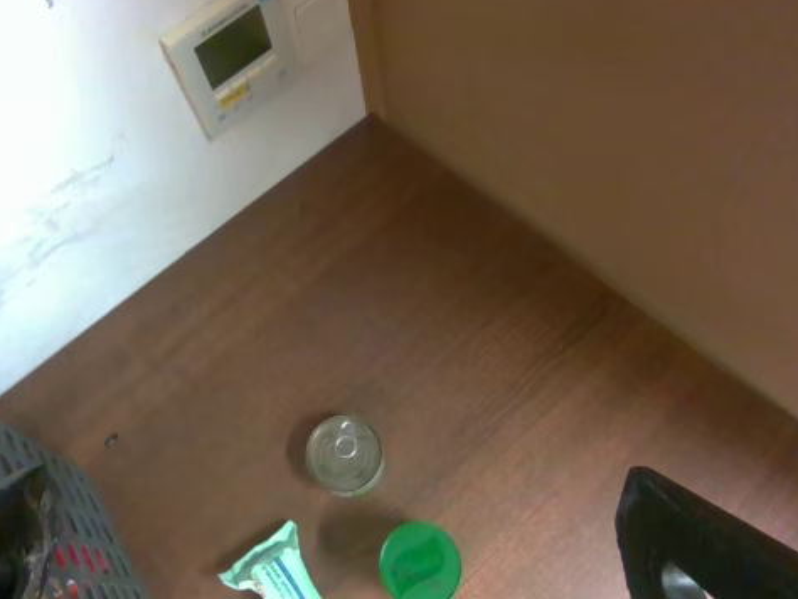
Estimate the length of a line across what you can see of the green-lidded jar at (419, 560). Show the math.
Physical span ≈ 6.3 cm
Opposite edges: (381, 560), (460, 560)
Apparent span = 460 − 381 = 79 px
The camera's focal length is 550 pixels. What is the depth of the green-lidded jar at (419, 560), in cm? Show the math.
Distance from the camera = focal length × physical span ÷ apparent span = 550 × 6.3 ÷ 79 = 43.9 cm
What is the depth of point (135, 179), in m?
0.579
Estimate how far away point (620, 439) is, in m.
0.531
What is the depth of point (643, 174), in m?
0.477
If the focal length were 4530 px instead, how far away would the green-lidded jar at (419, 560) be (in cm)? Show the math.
Distance from the camera = focal length × physical span ÷ apparent span = 4530 × 6.3 ÷ 79 = 361.3 cm
